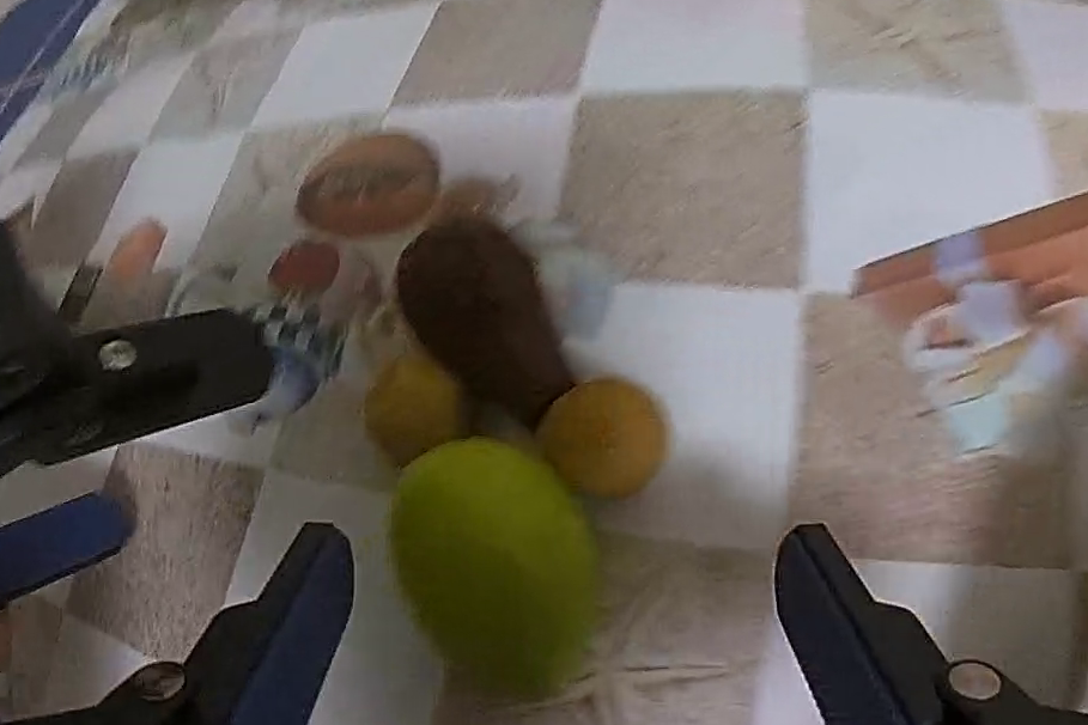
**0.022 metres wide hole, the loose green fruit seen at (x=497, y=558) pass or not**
no

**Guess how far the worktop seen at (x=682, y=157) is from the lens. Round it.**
19 centimetres

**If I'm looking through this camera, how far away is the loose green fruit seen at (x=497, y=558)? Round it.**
12 centimetres

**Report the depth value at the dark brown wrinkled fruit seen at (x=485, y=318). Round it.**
16 centimetres

